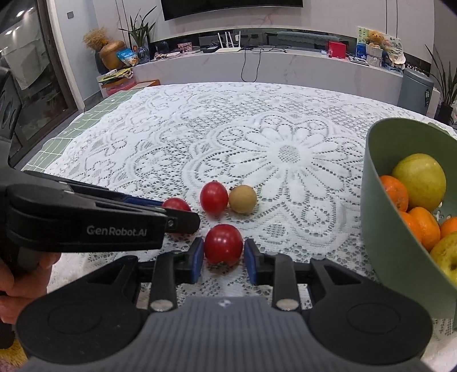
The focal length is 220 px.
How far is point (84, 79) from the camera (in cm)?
200.3
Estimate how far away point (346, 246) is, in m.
0.16
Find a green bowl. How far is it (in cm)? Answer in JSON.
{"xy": [402, 264], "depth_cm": 8.3}
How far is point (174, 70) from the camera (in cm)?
166.6
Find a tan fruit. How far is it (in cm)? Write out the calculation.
Position in the image: (243, 197)
Edges: (228, 199), (257, 199)
Span in the image = 257 − 228 = 29 px
Physical span ≈ 2.5 cm
Depth = focal length × physical span ÷ span in the image = 220 × 2.5 ÷ 29 = 19.0 cm
